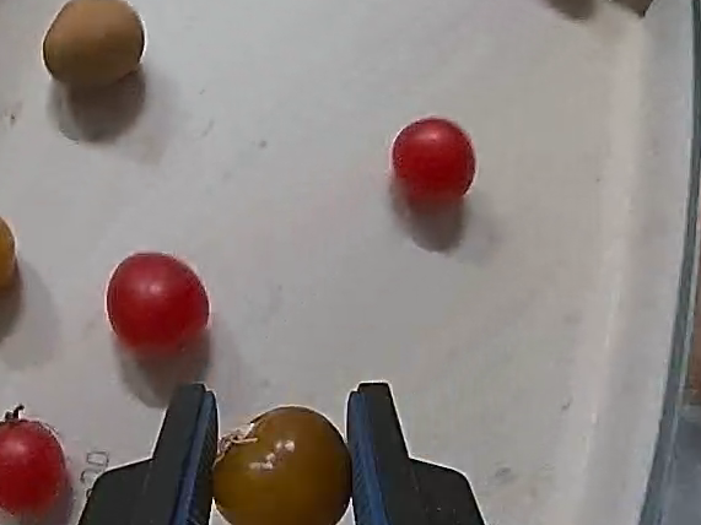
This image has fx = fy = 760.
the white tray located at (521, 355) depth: 19 cm.
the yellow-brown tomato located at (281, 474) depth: 11 cm.
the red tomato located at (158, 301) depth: 16 cm.
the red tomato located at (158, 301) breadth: 2 cm.
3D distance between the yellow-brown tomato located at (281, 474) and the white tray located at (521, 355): 10 cm.
